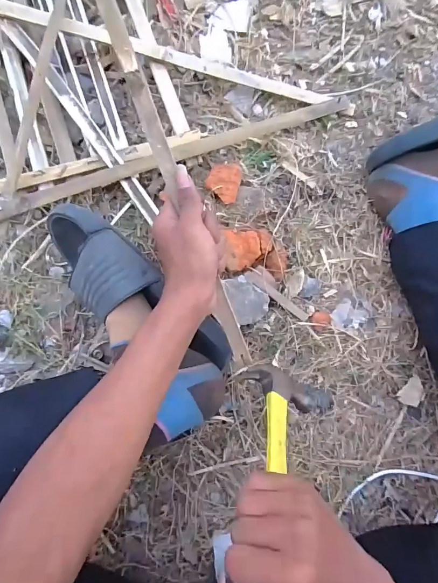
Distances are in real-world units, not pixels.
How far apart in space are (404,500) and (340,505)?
0.084 metres

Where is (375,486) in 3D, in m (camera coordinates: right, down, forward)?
(0.195, 0.244, 0.448)

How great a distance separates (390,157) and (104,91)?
15.12 inches

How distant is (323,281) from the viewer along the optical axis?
0.466 meters

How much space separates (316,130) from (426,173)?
0.161 m

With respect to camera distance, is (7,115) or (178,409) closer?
(178,409)

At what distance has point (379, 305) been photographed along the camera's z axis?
0.466 metres

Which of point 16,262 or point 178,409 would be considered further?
point 16,262

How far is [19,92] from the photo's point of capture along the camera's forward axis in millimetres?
454

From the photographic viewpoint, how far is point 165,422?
1.196ft

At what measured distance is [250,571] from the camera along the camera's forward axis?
231 millimetres

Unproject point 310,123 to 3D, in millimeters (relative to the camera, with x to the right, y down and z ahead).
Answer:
(130, -241, 509)

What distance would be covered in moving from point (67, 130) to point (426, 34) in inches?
21.36

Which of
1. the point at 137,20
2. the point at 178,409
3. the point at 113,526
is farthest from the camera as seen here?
the point at 137,20

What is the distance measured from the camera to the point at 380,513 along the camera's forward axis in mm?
442

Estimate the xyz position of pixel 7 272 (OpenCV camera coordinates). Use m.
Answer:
(-0.267, -0.023, 0.448)

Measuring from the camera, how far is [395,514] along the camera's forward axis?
17.41 inches

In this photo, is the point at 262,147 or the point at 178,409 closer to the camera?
the point at 178,409

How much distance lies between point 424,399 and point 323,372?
13.2 centimetres

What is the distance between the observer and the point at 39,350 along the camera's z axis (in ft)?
1.433

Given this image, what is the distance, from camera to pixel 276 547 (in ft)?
0.763

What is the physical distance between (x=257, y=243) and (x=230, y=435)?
0.242 meters

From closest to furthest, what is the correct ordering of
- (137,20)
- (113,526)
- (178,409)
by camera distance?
(178,409)
(113,526)
(137,20)
